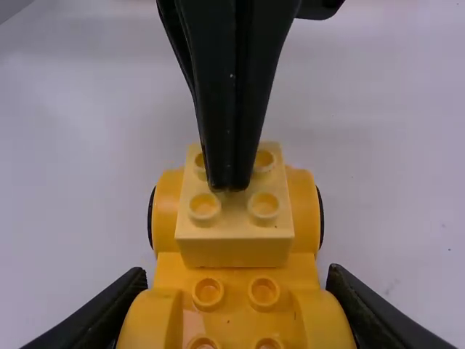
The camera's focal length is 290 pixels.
pre-approach TCP alignment for the pale yellow block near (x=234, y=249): 0.0 centimetres left, 2.2 centimetres up
